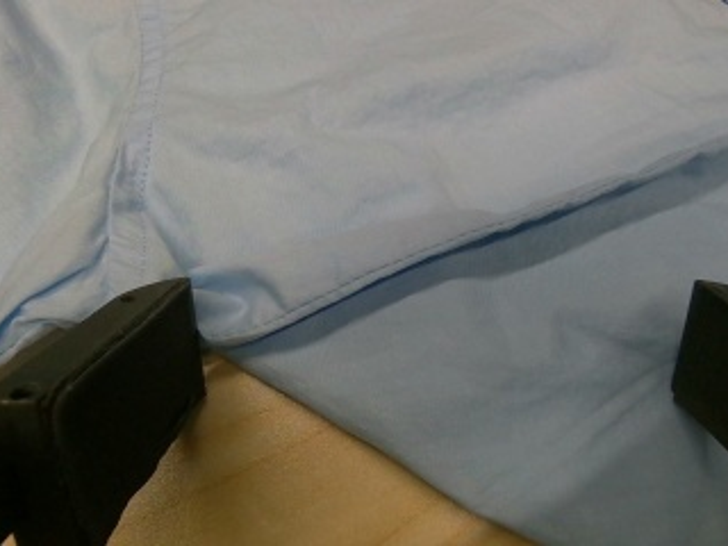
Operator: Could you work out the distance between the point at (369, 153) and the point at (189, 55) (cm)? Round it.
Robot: About 6 cm apart.
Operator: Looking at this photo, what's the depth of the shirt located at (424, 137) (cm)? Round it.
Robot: About 12 cm from the camera.
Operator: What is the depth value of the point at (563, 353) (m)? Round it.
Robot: The point at (563, 353) sits about 0.09 m away.
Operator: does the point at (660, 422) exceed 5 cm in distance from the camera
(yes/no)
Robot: Yes.
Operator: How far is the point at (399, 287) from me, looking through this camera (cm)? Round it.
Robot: 10 cm, roughly.
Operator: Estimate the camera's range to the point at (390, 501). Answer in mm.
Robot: Close to 88 mm.
